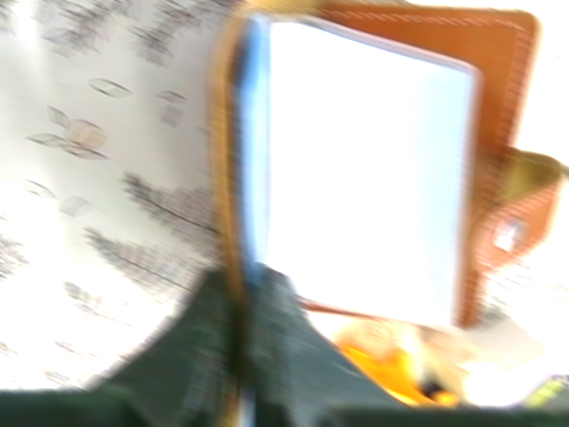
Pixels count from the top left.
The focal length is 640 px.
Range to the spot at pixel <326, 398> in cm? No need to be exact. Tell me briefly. Depth: 8cm.
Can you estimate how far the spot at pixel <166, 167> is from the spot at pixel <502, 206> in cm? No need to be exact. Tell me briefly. Best guess: 9cm.
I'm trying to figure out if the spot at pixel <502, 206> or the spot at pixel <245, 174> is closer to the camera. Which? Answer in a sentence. The nearer one is the spot at pixel <245, 174>.
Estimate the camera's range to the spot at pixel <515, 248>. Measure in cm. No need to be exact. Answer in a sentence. It's roughly 18cm from the lens.
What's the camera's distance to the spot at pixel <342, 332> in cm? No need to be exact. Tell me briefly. Roughly 27cm.
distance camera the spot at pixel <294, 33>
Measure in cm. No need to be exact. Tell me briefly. Estimated at 14cm.
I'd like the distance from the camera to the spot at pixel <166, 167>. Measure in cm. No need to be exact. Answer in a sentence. It's roughly 19cm from the lens.
